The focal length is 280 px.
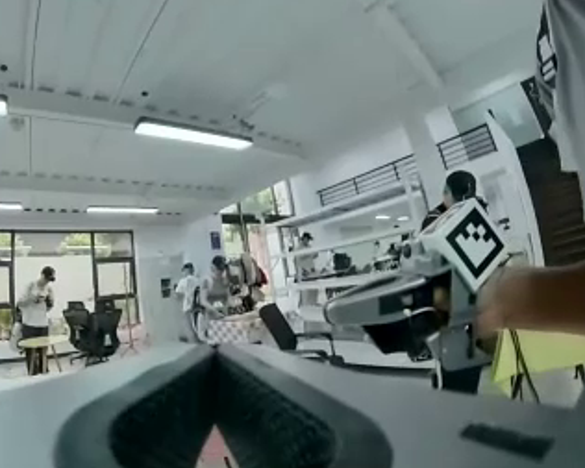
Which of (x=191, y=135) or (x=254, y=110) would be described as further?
(x=254, y=110)

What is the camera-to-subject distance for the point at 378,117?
3.273 m

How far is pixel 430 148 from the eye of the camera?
9.670ft

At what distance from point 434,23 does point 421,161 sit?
1.397 metres

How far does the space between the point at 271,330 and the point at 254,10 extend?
2.329 meters

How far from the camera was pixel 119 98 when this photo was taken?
1931 mm

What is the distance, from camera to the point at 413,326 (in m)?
0.255

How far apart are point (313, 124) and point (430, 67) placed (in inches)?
59.62

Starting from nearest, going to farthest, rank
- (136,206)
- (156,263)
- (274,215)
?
(136,206) → (156,263) → (274,215)

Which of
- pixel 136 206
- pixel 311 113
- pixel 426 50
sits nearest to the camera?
pixel 426 50

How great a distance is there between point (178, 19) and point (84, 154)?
218.5cm

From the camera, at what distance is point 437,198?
2.934 m

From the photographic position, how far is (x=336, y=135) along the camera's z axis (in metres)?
3.877

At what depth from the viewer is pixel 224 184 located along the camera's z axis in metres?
4.773

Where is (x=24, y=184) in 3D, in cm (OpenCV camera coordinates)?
(-348.9, -62.9, 255.5)

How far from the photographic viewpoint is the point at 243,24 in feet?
5.287

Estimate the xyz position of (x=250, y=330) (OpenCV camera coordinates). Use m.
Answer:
(-0.402, 1.011, 2.842)

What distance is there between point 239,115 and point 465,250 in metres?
2.901

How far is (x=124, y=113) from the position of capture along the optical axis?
6.512 feet

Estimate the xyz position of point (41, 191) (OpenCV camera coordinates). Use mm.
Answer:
(-3342, -543, 2746)

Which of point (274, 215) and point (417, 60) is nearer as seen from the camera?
point (417, 60)

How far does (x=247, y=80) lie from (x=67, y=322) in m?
4.411
